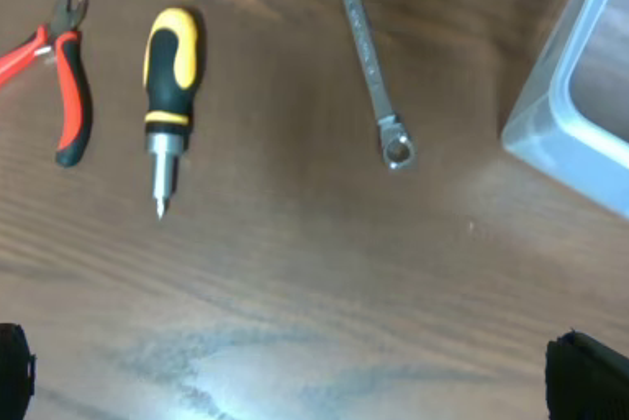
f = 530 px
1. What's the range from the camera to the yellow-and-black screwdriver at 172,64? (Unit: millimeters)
Its depth is about 302 millimeters.
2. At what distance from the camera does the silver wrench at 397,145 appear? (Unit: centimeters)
About 31.8 centimeters.
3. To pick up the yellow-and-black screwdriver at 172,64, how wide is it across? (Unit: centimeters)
2.4 centimeters or so.
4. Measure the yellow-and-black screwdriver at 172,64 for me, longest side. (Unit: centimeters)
10.6 centimeters end to end.
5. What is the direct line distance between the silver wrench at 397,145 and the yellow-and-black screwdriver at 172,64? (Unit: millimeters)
Just about 139 millimeters.
